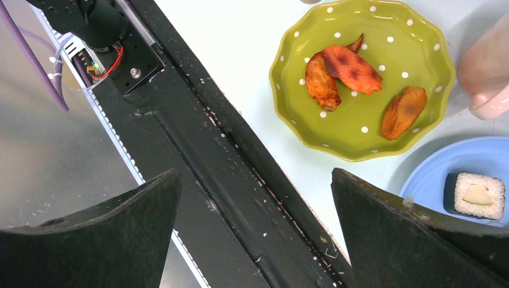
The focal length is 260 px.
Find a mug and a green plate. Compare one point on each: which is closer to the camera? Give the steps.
Mug: at (485, 61), depth ≈ 24.1 cm
Green plate: at (403, 50), depth ≈ 29.5 cm
Depths: 24.1 < 29.5
Answer: mug
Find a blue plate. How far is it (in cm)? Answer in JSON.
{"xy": [476, 155], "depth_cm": 26.3}
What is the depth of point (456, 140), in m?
0.279
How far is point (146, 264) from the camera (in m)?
0.103
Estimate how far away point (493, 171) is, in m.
0.262
